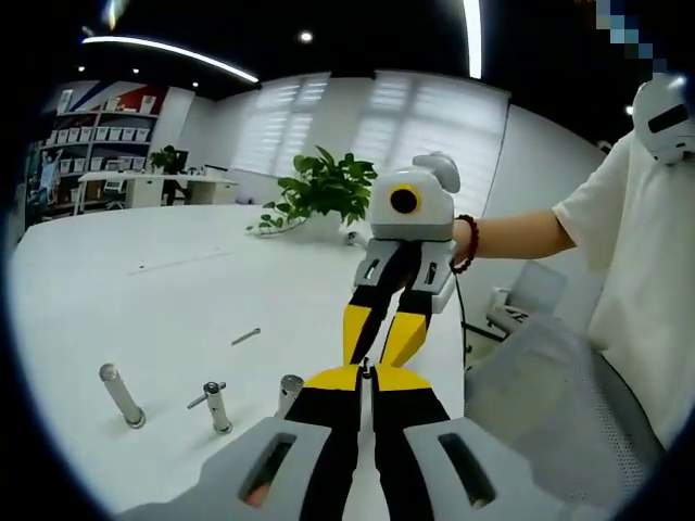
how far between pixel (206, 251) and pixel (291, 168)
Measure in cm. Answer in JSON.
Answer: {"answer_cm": 282.9}
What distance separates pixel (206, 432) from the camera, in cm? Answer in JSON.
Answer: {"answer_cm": 12.6}
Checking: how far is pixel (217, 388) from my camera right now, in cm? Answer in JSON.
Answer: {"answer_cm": 12.5}
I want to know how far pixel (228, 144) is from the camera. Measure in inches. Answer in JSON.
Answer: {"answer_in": 136.0}
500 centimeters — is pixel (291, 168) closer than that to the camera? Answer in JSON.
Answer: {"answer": true}
